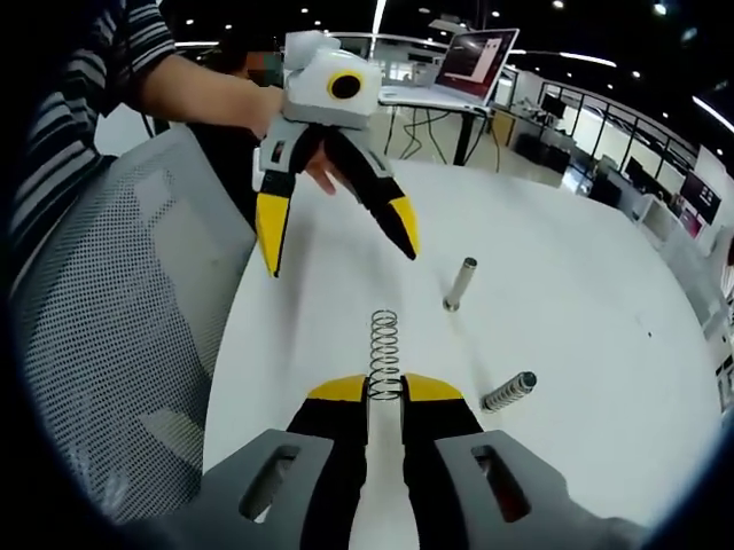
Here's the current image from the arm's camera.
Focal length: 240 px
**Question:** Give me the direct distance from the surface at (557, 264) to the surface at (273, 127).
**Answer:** 39.4 cm.

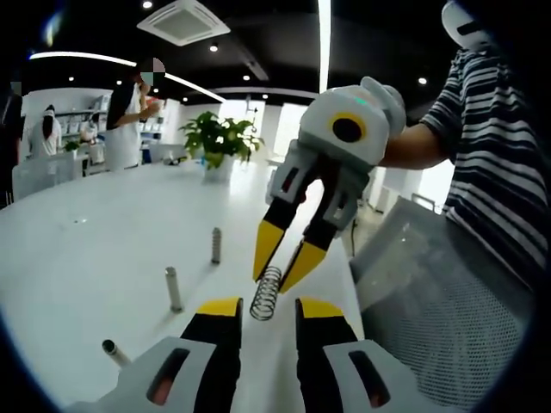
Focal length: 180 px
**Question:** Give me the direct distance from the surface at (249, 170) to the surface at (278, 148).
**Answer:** 354.7 cm.

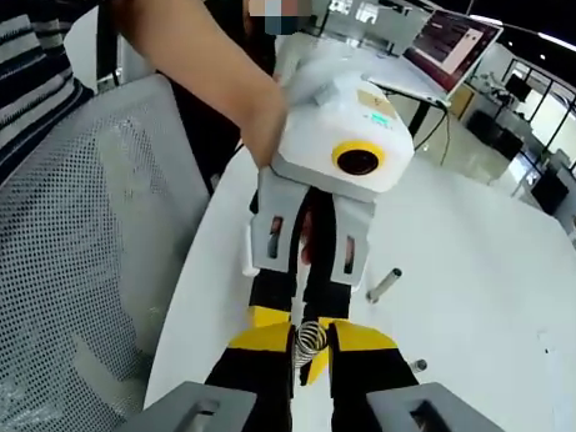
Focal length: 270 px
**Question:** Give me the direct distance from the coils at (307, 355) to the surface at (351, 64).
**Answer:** 15.5 cm.

